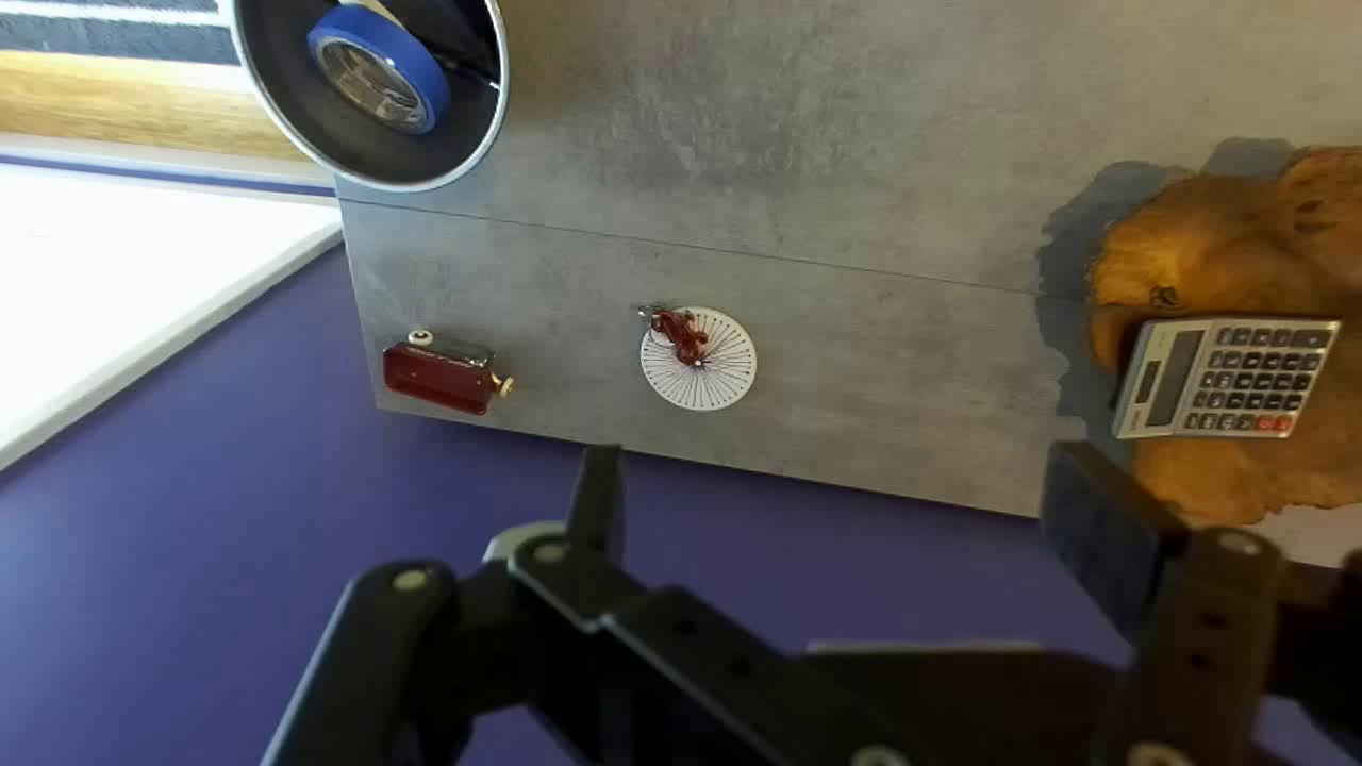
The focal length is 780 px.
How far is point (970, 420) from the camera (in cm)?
68.5
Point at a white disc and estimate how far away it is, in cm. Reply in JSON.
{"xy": [702, 389], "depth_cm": 70.2}
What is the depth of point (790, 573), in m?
0.680
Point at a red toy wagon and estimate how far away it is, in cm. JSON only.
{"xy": [436, 378], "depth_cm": 67.0}
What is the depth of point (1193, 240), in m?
0.542
